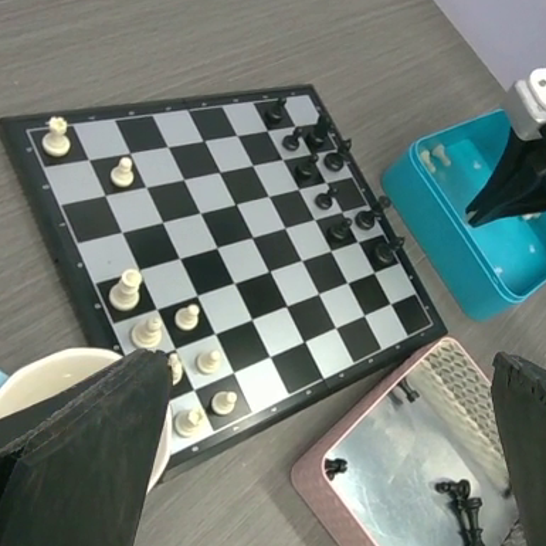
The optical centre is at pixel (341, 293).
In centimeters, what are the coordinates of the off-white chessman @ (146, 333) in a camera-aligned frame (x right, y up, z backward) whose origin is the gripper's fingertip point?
(-12.9, -0.9, -22.7)
